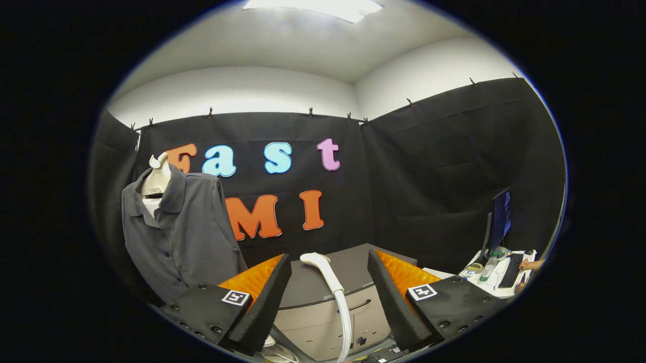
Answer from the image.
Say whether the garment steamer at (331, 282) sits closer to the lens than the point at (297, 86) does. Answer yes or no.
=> Yes.
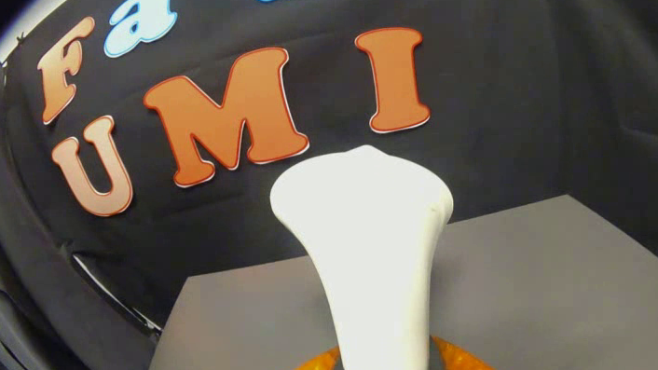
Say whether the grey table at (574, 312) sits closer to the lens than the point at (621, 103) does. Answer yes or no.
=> Yes.
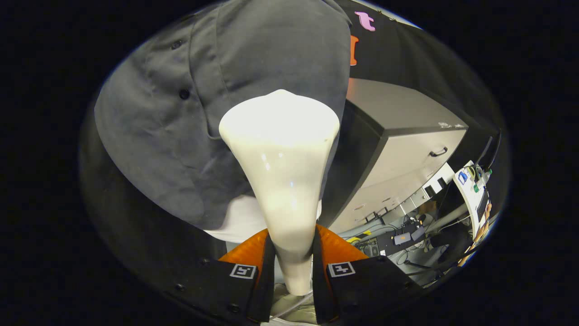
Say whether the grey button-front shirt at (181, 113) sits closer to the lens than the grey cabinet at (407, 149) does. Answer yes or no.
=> Yes.
